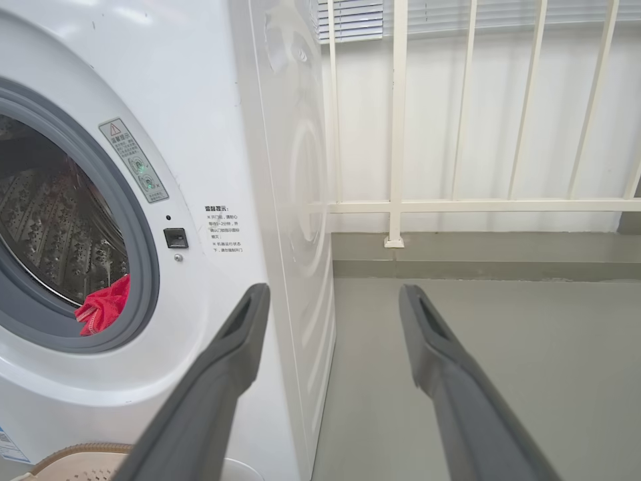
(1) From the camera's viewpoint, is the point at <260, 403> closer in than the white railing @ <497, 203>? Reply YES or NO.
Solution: YES
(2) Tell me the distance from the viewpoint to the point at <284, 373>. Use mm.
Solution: I'd say 380mm.
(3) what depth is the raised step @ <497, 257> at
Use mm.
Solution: 1115mm, roughly.
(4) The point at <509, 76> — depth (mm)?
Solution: The point at <509, 76> sits about 1109mm away.
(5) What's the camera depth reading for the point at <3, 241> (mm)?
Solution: I'd say 494mm.
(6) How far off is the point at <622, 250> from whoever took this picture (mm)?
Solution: The camera is 1097mm from the point at <622, 250>.
